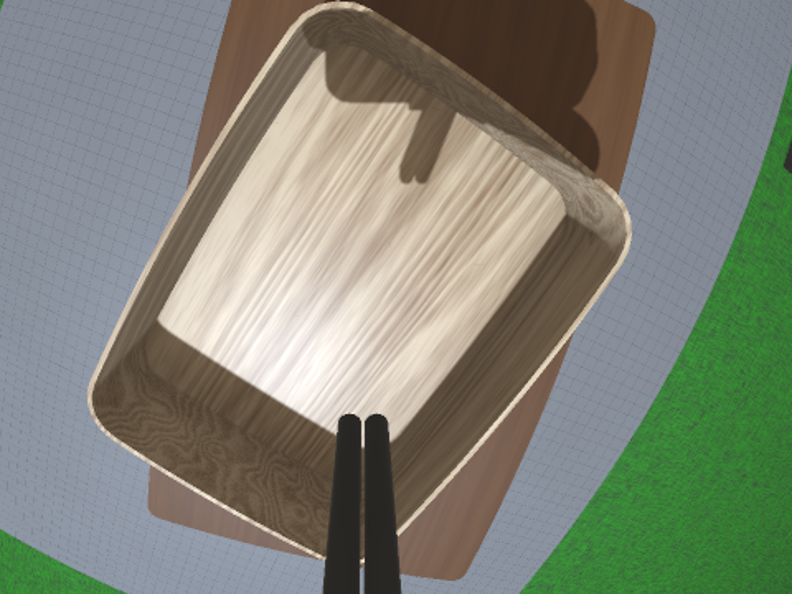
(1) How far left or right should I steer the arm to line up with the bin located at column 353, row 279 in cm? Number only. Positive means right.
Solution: -0.6
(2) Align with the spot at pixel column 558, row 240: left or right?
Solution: right
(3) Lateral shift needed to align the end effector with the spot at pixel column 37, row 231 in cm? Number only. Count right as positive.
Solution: -22.4
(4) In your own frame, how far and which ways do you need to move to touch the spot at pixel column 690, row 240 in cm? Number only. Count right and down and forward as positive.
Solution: 22.7, -3.9, 16.5
